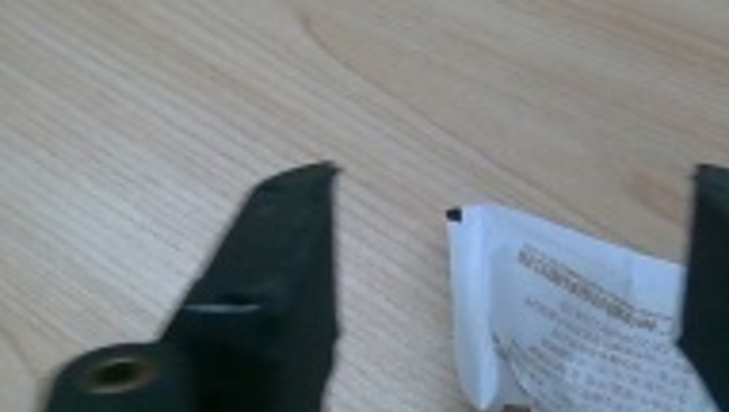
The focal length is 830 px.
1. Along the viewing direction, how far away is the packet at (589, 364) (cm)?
16.1
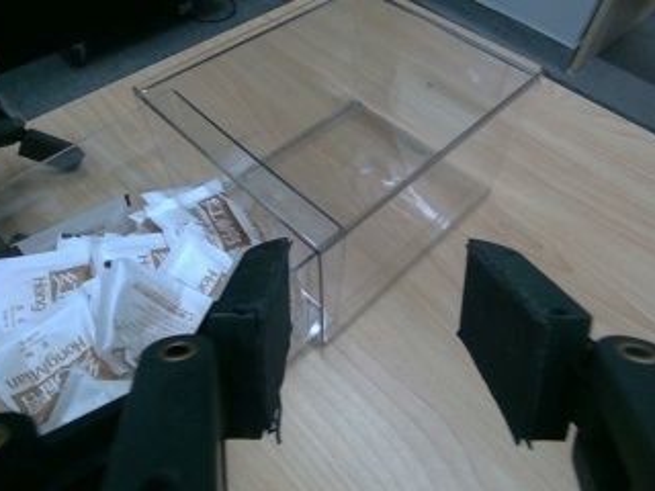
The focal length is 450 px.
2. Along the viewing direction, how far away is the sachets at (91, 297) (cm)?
22.6
